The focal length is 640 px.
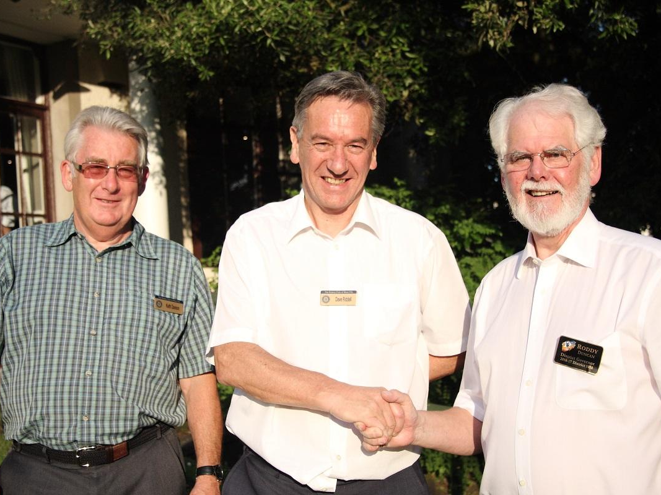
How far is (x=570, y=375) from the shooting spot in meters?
2.03

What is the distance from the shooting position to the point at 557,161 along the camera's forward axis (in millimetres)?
2247

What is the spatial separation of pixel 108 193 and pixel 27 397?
2.90 feet

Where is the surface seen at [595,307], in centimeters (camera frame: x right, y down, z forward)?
(85, 19, 205)

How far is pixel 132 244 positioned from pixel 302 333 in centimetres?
96

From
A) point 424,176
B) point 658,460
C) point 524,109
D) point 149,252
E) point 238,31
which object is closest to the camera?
point 658,460

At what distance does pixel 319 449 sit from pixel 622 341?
108cm

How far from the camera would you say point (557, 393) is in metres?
2.05

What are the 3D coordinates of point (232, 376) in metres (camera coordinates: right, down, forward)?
(-0.36, 0.48, 2.37)

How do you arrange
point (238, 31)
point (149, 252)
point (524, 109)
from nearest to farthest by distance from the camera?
point (524, 109)
point (149, 252)
point (238, 31)

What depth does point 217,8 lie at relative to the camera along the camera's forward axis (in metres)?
5.70

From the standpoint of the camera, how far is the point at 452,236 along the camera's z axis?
20.6ft

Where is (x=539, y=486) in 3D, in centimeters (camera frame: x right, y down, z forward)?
(67, 77, 206)

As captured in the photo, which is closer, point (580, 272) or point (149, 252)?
point (580, 272)

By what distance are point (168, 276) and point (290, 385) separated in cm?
91

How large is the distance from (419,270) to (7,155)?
7807 mm

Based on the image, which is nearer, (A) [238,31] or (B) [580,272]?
(B) [580,272]

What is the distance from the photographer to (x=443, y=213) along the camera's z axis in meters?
6.50

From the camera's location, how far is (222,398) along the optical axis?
21.2ft

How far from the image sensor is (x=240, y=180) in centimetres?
999

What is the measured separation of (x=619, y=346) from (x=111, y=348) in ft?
6.27

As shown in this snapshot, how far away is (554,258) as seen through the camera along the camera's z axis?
2.22m
